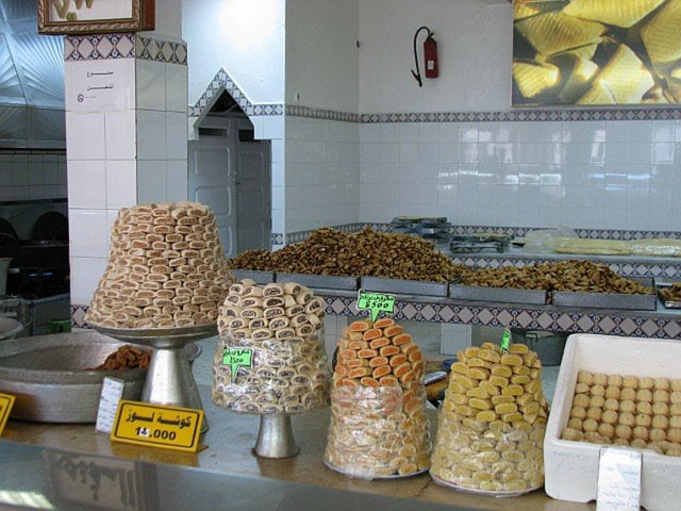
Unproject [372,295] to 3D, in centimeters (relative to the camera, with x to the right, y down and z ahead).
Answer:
(11, 13, 295)

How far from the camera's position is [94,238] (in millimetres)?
4965

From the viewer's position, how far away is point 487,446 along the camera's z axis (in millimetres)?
2529

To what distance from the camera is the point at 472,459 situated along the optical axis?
8.36ft

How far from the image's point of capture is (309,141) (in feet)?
32.0

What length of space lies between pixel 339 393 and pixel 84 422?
1124mm

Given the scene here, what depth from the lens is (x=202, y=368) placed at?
27.9 feet

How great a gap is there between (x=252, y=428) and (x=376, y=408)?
0.78 m

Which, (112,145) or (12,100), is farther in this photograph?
(12,100)

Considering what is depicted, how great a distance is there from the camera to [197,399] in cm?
323

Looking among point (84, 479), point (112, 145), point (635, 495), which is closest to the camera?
point (635, 495)

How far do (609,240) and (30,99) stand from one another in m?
6.39

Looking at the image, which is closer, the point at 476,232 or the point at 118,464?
the point at 118,464

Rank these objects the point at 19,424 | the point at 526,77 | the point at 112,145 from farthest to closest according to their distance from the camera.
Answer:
the point at 526,77, the point at 112,145, the point at 19,424

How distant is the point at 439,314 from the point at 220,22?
15.4ft

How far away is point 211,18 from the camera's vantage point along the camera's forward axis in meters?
9.54

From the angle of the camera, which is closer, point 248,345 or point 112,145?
point 248,345

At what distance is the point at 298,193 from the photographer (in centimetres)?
951

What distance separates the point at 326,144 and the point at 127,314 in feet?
23.6

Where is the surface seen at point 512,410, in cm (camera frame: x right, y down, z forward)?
(48, 44, 254)

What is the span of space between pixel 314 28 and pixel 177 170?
5.06m

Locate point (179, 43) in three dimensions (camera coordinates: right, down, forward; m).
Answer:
(-0.91, -1.20, 5.13)

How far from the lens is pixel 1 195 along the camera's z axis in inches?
402
